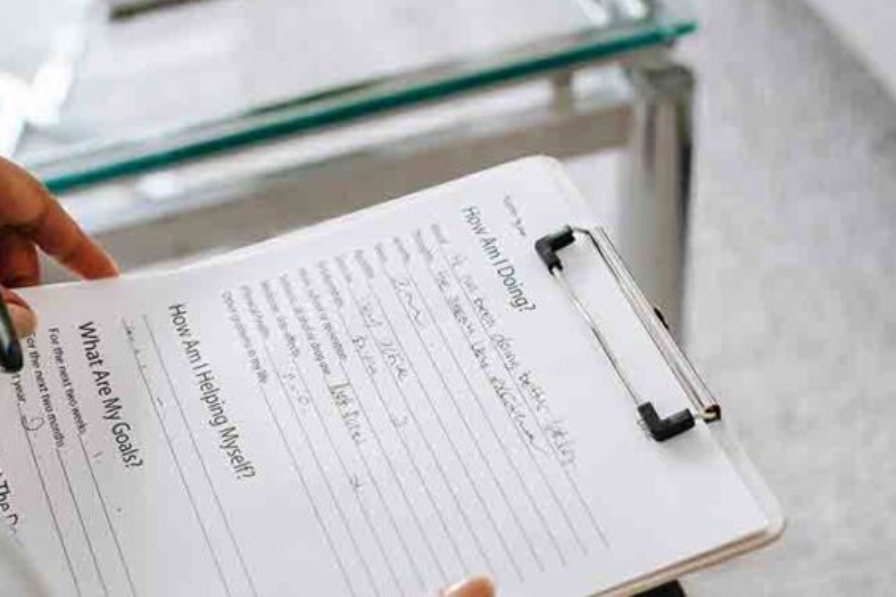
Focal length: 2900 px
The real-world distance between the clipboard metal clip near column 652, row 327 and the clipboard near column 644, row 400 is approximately 3.7 centimeters.
